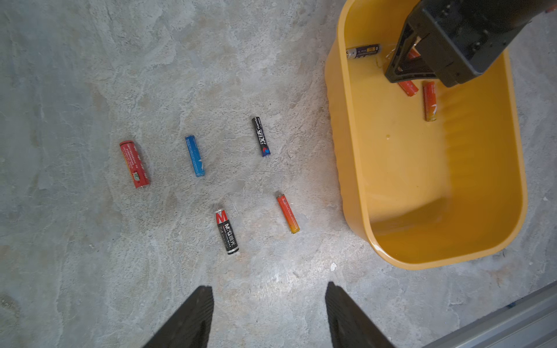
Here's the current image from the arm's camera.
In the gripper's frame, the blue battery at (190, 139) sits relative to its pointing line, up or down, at three centimetres up.
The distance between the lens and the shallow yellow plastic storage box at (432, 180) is twenty-four centimetres.
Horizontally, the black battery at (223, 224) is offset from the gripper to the left.
